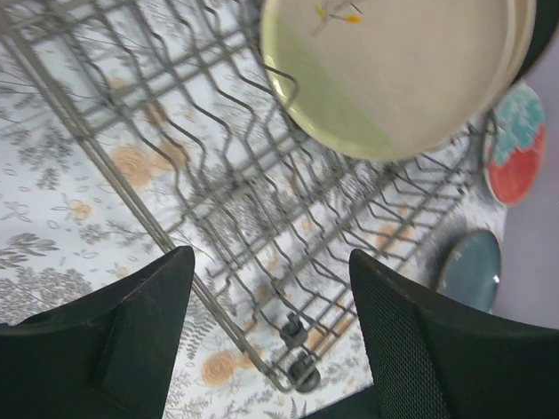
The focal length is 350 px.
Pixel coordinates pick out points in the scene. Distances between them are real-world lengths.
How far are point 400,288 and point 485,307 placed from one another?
70.5cm

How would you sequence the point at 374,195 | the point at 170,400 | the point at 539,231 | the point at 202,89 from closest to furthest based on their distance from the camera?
1. the point at 202,89
2. the point at 170,400
3. the point at 374,195
4. the point at 539,231

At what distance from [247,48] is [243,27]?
0.020 m

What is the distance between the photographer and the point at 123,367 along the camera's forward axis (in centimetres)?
8.1

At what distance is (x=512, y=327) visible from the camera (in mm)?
67

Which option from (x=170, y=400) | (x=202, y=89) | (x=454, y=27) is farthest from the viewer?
(x=170, y=400)

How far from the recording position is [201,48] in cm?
31.7

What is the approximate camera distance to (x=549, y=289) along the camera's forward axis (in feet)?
2.282

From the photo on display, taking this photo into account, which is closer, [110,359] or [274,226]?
[110,359]

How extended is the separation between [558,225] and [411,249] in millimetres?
356

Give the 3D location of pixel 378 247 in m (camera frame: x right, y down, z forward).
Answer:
(0.142, 0.054, 0.505)

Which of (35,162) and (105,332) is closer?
(105,332)

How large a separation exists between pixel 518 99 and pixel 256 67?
53.6 cm

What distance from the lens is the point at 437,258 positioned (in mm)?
598

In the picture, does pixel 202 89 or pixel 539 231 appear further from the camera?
pixel 539 231

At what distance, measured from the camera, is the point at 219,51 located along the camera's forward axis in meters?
0.329

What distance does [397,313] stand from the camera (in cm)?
9.0

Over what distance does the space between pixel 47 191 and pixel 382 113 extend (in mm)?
297

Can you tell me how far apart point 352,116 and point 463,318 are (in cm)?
29.7

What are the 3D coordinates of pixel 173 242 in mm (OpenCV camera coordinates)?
(-102, 32, 335)

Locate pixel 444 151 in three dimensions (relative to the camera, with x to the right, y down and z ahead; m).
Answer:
(0.265, -0.093, 0.562)

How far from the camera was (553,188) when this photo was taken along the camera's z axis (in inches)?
26.83

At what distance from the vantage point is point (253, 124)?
36.3cm
